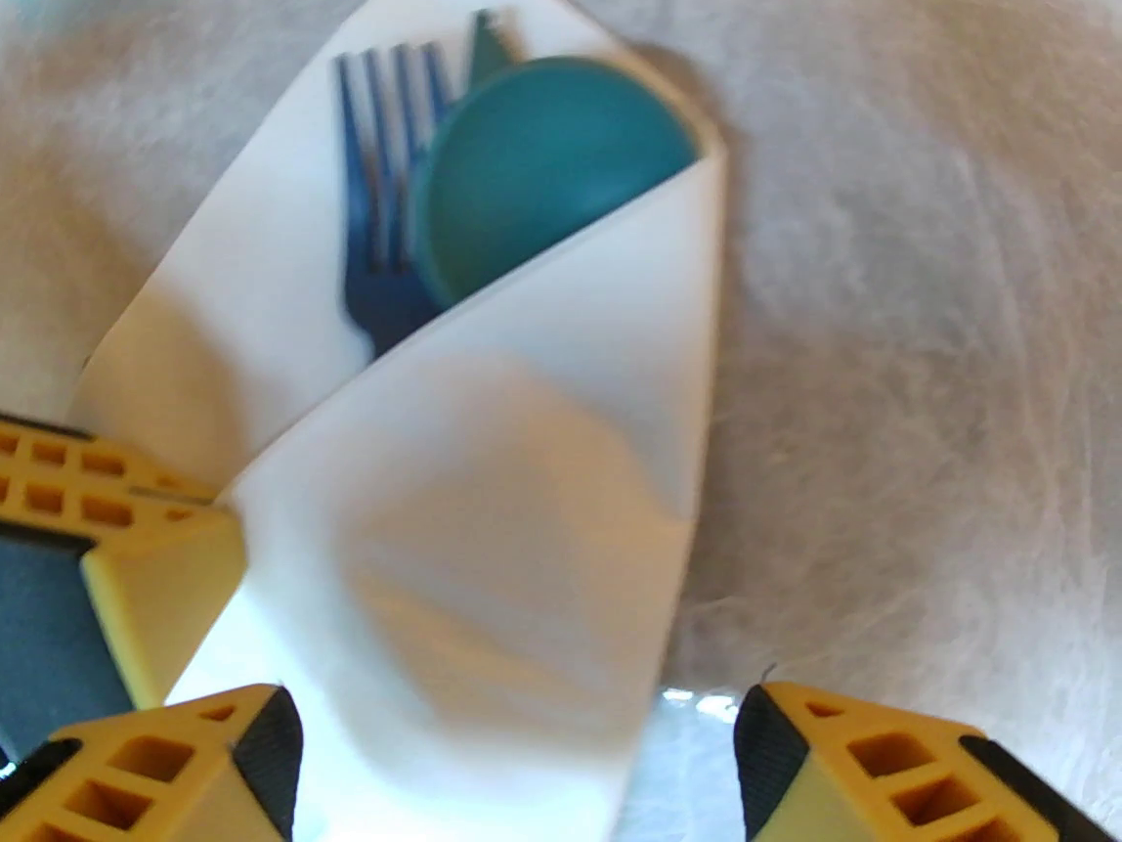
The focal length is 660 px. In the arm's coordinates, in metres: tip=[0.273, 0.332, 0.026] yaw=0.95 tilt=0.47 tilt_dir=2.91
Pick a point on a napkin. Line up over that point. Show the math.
Napkin: pixel (472, 516)
Spot straight below the gripper: (535, 667)
Gap right in the image ≈ -0.010 m
Gap up in the image ≈ 0.026 m
Image right, in the arm's axes = (cos(yaw), sin(yaw)) = (cos(0.95), sin(0.95)) = (0.582, 0.813)
Image up, in the arm's axes = (-sin(yaw), cos(yaw)) = (-0.813, 0.582)
Move = gap right · image right + gap up · image up = -0.010 · (0.582, 0.813) + 0.026 · (-0.813, 0.582) = (-0.027, 0.007) m
Target = tip + move = (0.273, 0.332) + (-0.027, 0.007) = (0.246, 0.339) m
Length of the move = √((-0.027)² + 0.007²) = 0.028 m
Lined up before moving (within 0.02 m)? 0.028 ≥ 0.02, so no
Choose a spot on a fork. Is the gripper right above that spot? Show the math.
Fork: pixel (390, 301)
Spot straight below the gripper: (535, 667)
Gap right in the image ≈ -0.025 m
Gap up in the image ≈ 0.061 m
Image right, in the arm's axes = (cos(yaw), sin(yaw)) = (cos(0.95), sin(0.95)) = (0.582, 0.813)
Image up, in the arm's axes = (-sin(yaw), cos(yaw)) = (-0.813, 0.582)
Move = gap right · image right + gap up · image up = -0.025 · (0.582, 0.813) + 0.061 · (-0.813, 0.582) = (-0.064, 0.015) m
Target = tip + move = (0.273, 0.332) + (-0.064, 0.015) = (0.209, 0.347) m
Length of the move = √((-0.064)² + 0.015²) = 0.066 m
Lined up (within 0.02 m)? 0.066 ≥ 0.02, so no
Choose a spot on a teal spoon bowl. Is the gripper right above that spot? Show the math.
Teal spoon bowl: pixel (555, 141)
Spot straight below the gripper: (535, 667)
Gap right in the image ≈ 0.004 m
Gap up in the image ≈ 0.084 m
Image right, in the arm's axes = (cos(yaw), sin(yaw)) = (cos(0.95), sin(0.95)) = (0.582, 0.813)
Image up, in the arm's axes = (-sin(yaw), cos(yaw)) = (-0.813, 0.582)
Move = gap right · image right + gap up · image up = 0.004 · (0.582, 0.813) + 0.084 · (-0.813, 0.582) = (-0.066, 0.052) m
Target = tip + move = (0.273, 0.332) + (-0.066, 0.052) = (0.207, 0.384) m
Length of the move = √((-0.066)² + 0.052²) = 0.084 m
Lined up (within 0.02 m)? 0.084 ≥ 0.02, so no
